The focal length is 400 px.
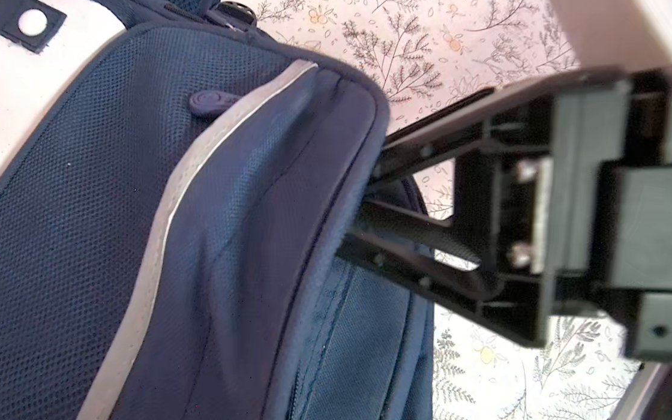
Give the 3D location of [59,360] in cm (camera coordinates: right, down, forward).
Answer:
(-10.7, 5.4, 13.5)

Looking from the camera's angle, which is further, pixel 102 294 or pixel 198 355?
pixel 102 294

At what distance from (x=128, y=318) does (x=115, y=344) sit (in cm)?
1.0

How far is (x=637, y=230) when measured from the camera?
0.110m

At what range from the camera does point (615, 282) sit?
4.53 inches

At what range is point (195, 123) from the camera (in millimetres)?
175

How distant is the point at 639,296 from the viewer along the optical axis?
0.113m

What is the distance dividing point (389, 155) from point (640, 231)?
0.062 meters

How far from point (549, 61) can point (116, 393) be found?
0.498 meters

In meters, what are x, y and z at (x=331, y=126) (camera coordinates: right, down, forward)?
(-0.003, -0.025, 0.136)

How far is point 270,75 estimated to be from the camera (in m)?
0.182

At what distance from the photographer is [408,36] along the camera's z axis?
411 millimetres

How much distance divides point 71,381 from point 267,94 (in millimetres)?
126

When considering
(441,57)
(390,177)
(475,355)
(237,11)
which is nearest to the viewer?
(390,177)

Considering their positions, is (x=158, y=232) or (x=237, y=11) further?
(x=237, y=11)

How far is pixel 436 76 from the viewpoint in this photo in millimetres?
409

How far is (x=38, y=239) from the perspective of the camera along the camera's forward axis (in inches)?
5.84
